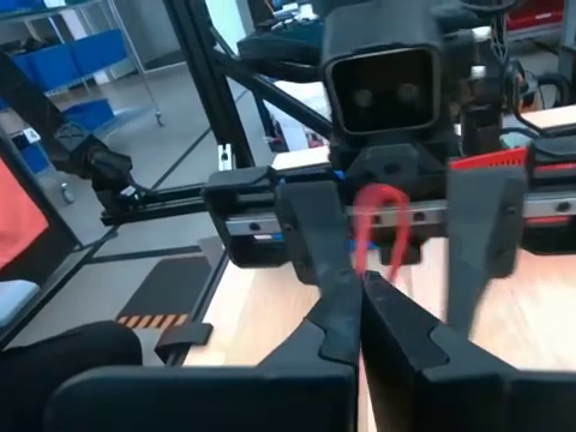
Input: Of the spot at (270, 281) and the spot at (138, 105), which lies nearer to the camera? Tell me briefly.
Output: Should be the spot at (270, 281).
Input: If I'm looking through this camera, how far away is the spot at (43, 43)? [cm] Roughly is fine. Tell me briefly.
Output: 340cm or so.
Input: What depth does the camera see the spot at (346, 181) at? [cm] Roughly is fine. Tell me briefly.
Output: The spot at (346, 181) sits about 18cm away.
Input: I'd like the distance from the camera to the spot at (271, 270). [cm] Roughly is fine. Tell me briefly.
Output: Approximately 48cm.
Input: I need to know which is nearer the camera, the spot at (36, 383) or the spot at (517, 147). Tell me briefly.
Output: That would be the spot at (517, 147).
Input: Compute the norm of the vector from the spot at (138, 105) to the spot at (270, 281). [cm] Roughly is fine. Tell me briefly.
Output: About 467cm apart.
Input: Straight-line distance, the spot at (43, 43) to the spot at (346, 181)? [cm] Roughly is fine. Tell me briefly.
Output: Looks like 406cm.
